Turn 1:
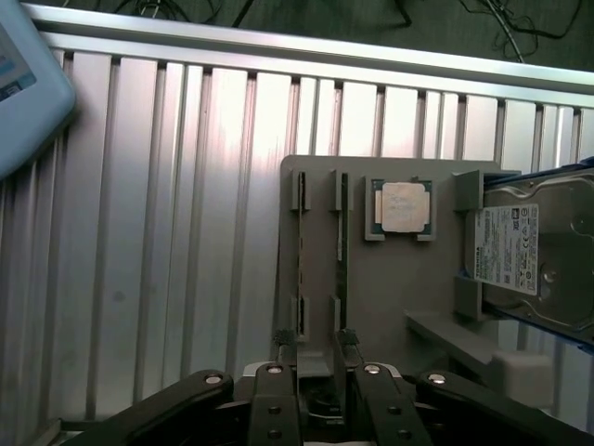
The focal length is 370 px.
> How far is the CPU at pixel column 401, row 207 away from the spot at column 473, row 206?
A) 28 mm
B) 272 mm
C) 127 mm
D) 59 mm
D) 59 mm
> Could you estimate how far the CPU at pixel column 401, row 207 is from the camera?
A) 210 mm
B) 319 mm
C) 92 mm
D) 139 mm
B) 319 mm
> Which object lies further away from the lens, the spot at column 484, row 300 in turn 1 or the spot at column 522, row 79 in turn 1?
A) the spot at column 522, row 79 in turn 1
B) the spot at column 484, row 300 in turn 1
A) the spot at column 522, row 79 in turn 1
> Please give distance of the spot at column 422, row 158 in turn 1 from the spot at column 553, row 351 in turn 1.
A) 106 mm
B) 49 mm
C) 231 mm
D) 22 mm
C) 231 mm
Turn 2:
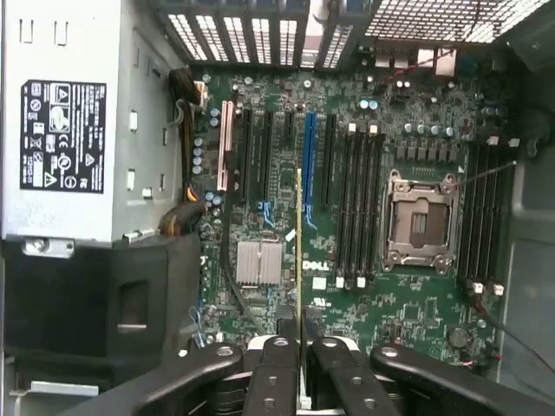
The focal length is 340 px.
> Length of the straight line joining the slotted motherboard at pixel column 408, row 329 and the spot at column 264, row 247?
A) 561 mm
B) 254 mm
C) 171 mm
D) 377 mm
C) 171 mm
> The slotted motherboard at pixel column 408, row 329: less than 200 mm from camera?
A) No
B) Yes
A) No
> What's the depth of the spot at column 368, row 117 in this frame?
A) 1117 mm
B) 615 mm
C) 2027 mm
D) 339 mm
D) 339 mm
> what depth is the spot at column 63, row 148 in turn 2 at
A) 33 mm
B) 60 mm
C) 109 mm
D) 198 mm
D) 198 mm
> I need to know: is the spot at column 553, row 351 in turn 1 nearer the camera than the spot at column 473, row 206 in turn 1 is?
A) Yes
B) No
B) No
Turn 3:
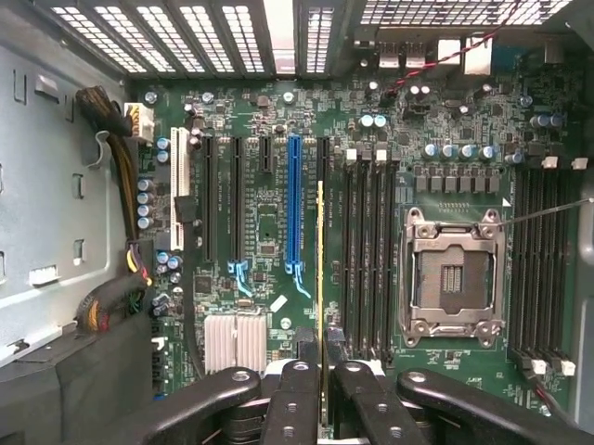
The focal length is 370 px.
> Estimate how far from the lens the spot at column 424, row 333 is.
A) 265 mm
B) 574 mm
A) 265 mm
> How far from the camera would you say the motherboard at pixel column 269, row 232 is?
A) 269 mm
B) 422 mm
A) 269 mm
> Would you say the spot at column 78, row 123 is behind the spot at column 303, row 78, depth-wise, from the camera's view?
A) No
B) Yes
A) No
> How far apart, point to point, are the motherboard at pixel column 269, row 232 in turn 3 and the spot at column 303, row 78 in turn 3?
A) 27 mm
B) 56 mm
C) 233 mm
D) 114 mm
D) 114 mm
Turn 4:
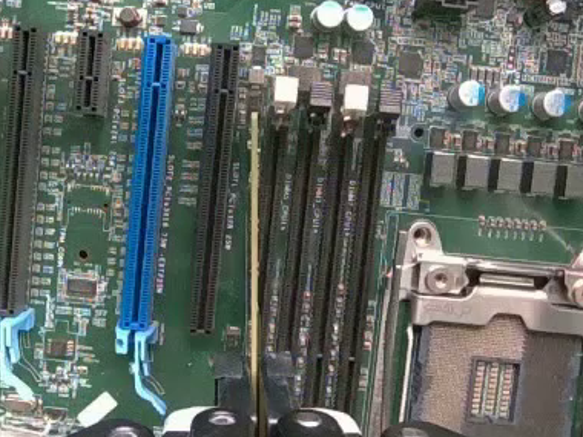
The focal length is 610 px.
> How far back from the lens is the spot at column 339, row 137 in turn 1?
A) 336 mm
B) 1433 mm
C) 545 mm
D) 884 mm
A) 336 mm
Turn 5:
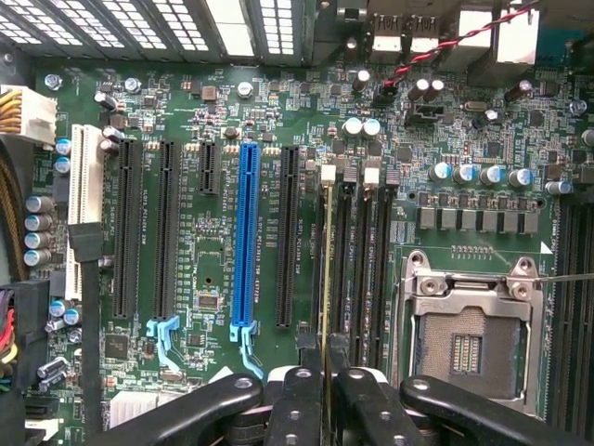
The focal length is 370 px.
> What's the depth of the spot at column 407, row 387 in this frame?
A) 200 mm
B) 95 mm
B) 95 mm
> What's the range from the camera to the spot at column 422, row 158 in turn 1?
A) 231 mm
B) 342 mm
B) 342 mm
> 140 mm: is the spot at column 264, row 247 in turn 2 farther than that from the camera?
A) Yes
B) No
A) Yes
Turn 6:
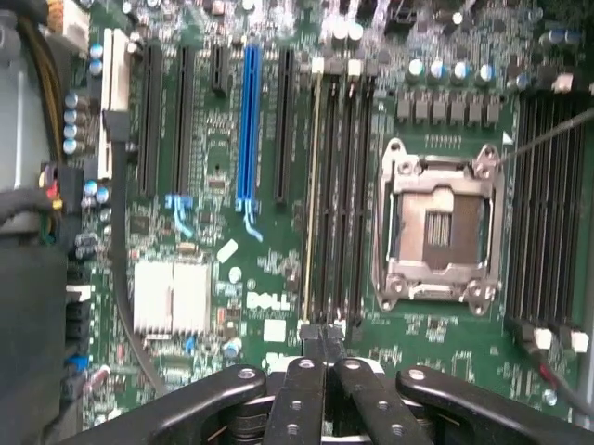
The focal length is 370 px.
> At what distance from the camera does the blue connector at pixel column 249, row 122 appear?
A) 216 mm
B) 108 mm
A) 216 mm
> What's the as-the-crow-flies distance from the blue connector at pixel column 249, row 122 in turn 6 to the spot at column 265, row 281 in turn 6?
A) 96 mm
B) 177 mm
A) 96 mm
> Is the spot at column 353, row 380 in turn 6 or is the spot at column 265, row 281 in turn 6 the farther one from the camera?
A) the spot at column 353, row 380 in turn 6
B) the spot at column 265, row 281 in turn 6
B) the spot at column 265, row 281 in turn 6
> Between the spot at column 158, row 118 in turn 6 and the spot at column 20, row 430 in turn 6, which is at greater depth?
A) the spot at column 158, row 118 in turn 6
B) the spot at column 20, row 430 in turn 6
A) the spot at column 158, row 118 in turn 6
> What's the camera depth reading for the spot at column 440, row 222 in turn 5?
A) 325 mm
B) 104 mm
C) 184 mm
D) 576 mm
C) 184 mm
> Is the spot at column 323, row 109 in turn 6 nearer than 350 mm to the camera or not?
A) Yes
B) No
A) Yes
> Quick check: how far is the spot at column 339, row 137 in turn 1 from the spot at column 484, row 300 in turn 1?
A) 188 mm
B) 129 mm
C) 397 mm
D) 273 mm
A) 188 mm
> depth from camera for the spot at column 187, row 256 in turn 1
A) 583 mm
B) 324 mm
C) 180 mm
B) 324 mm
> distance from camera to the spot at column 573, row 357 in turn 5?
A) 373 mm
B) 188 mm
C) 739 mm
B) 188 mm
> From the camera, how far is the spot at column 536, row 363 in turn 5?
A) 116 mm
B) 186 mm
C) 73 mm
B) 186 mm
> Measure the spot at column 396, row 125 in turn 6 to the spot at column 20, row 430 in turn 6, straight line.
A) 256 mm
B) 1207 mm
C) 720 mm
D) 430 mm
A) 256 mm
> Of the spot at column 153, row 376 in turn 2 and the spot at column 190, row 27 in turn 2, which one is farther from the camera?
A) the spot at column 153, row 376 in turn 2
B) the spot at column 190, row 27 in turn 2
B) the spot at column 190, row 27 in turn 2
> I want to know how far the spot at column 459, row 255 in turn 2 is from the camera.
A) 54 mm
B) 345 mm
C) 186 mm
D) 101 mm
B) 345 mm
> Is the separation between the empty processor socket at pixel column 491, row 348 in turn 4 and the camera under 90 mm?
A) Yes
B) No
B) No
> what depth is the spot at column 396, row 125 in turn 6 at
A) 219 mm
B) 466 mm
A) 219 mm
